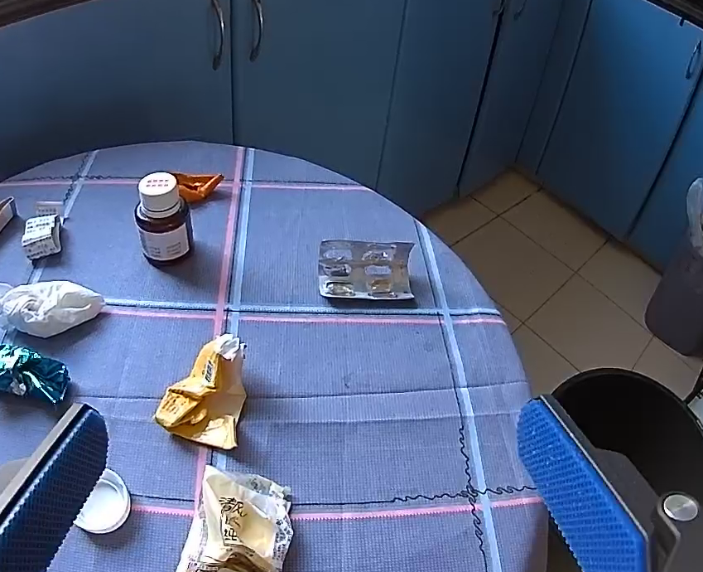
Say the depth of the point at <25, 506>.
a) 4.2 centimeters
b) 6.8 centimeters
b

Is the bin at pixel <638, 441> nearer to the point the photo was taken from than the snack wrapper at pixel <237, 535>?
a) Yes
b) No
b

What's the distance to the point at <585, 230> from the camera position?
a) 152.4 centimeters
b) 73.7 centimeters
a

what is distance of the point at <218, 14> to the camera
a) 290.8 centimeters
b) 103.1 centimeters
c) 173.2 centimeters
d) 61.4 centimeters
d

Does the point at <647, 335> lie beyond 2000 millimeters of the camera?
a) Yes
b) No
b

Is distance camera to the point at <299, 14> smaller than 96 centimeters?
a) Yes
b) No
a

